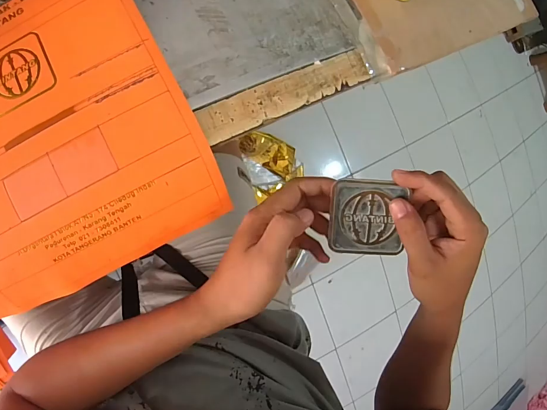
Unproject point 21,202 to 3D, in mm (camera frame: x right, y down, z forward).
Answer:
(-208, 1, 250)

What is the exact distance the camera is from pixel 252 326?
0.451m

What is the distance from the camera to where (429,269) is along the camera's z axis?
0.280 m

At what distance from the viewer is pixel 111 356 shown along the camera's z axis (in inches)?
11.24

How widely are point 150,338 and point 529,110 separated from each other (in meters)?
2.250

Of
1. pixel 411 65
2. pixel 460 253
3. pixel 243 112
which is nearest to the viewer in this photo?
pixel 460 253

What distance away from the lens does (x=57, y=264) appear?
28.0cm

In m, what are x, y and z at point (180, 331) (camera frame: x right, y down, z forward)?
(-0.075, 0.109, 0.290)

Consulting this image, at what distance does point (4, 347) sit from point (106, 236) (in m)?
0.601

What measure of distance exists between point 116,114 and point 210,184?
102 mm

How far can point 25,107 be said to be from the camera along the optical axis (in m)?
0.248

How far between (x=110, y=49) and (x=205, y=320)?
0.245 m

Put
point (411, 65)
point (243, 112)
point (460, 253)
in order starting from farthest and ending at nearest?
point (411, 65) > point (243, 112) > point (460, 253)

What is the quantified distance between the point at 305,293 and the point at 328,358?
302 mm

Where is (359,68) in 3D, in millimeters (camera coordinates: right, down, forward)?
(93, -137, 348)

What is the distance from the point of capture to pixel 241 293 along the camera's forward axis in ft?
0.908

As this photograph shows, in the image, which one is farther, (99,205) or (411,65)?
(411,65)

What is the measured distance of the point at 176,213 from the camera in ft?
1.047

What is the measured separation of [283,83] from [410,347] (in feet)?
0.998

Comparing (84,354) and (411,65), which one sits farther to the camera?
(411,65)

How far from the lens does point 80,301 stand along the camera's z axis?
18.22 inches

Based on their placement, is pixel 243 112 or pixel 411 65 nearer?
pixel 243 112

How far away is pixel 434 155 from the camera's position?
145.8 centimetres
